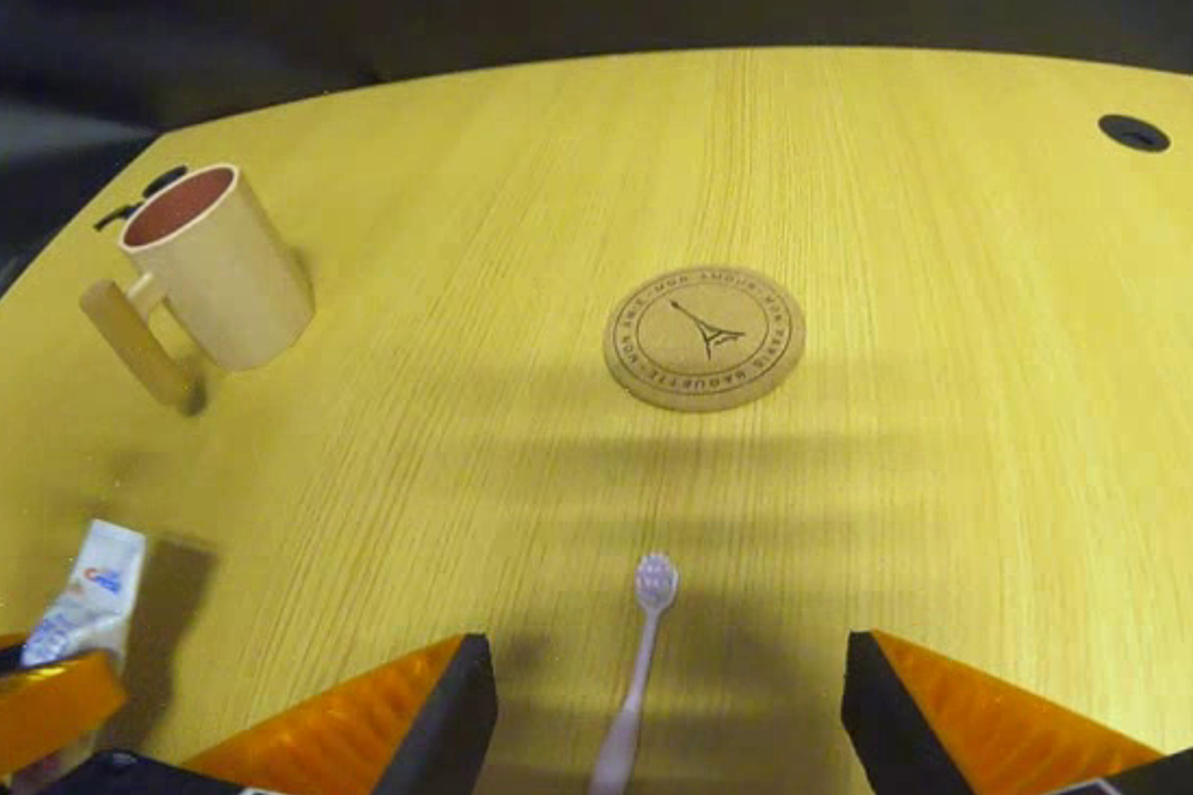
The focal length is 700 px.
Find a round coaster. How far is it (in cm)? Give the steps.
Position in the image: (707, 333)
Endpoints: (607, 338), (802, 338)
Apparent span = 802 - 607 = 195 px
True span ~ 9.2 cm
Distance = focal length * true span / apparent span = 700 * 9.2 / 195 = 33.0 cm
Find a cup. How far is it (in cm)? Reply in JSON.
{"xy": [214, 268], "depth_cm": 30.5}
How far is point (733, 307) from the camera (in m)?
0.333
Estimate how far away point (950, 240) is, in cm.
34.4
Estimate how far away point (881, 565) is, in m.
0.230
